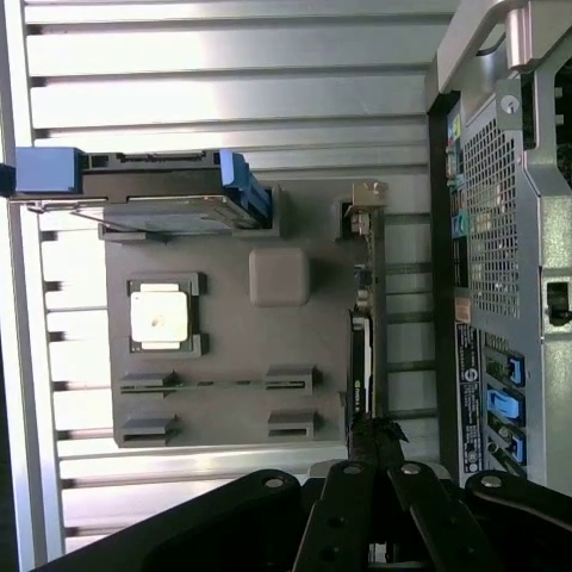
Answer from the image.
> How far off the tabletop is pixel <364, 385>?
0.072 metres.
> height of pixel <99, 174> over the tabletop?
0.152 metres.
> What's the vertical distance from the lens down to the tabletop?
0.369 metres.
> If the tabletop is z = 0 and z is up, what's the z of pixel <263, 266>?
0.139 metres.
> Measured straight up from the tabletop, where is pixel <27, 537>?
0.000 metres.
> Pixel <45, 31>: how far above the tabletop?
0.000 metres.
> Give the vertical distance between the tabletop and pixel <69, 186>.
0.158 metres.
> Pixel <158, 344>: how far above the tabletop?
0.019 metres.
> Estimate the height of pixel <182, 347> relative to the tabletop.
0.017 metres.
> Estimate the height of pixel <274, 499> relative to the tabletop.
0.274 metres.
